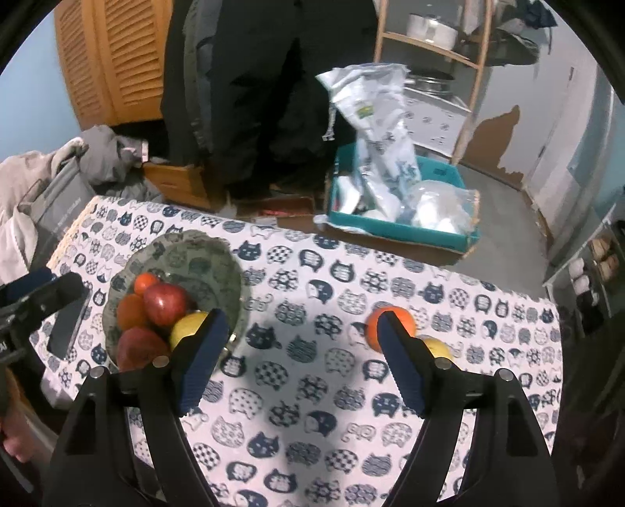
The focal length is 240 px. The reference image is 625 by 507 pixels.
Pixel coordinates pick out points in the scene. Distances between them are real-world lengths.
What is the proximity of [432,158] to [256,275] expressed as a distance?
2.008ft

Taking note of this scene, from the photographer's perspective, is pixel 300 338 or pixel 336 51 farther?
pixel 336 51

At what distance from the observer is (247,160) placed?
0.54 metres

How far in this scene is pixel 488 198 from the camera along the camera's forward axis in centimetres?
110.6

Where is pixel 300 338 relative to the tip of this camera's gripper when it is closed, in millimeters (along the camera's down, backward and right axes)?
(74, -167, -4)

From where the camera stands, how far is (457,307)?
0.33 meters

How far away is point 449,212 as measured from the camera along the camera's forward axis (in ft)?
1.51

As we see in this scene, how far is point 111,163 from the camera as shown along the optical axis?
0.59 metres

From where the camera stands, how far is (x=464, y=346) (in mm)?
298

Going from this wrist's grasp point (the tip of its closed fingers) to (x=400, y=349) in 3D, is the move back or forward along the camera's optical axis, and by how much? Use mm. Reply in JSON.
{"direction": "back", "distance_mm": 46}

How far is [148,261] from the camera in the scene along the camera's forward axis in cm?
37.5

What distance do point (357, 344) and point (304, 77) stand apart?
50.8cm

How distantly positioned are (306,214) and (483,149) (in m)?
1.37

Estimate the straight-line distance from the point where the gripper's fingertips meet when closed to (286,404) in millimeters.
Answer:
187

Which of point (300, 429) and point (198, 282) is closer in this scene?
point (300, 429)

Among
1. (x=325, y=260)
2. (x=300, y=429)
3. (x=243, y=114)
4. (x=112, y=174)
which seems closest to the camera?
(x=300, y=429)

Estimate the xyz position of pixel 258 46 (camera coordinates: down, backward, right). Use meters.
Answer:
(-0.395, -0.332, -0.084)

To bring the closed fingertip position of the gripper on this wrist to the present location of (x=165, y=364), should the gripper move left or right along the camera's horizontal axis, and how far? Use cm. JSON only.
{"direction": "left", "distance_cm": 4.9}

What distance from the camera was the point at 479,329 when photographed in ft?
1.01

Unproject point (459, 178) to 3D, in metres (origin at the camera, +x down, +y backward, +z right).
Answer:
(-0.203, -0.535, 0.431)

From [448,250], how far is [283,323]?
0.40m

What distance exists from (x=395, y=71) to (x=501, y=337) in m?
0.57

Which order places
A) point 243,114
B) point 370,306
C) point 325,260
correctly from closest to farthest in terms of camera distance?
point 370,306 < point 325,260 < point 243,114

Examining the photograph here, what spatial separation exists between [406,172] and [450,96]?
0.38 meters

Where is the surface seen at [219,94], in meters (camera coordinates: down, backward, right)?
(-0.317, -0.387, -0.165)

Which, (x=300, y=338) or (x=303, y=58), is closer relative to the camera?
(x=300, y=338)

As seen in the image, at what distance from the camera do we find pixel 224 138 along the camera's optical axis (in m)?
0.47
